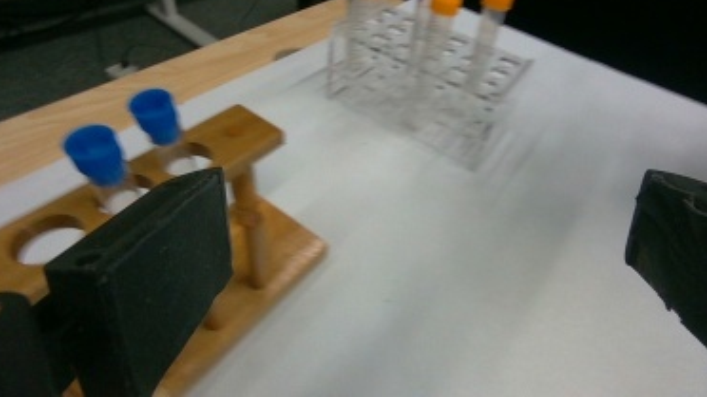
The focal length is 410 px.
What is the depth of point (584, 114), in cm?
43.0
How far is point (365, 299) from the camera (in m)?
0.247
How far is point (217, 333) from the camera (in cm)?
20.6
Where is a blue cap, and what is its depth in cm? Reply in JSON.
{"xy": [92, 145], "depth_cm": 14.2}
